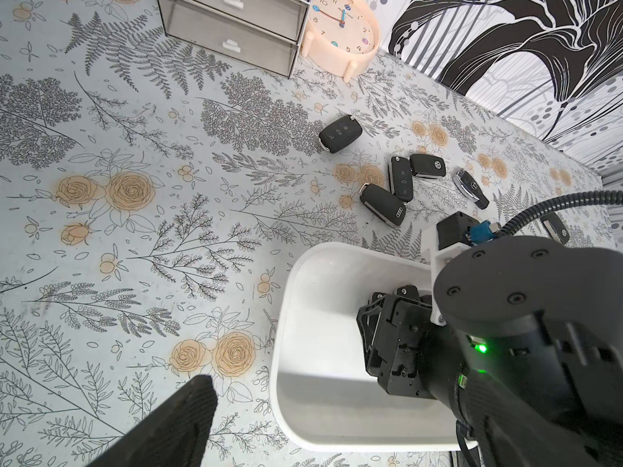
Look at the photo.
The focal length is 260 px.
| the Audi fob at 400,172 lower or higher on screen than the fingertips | higher |
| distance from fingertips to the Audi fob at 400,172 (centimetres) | 33.1 |
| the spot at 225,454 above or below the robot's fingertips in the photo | below |
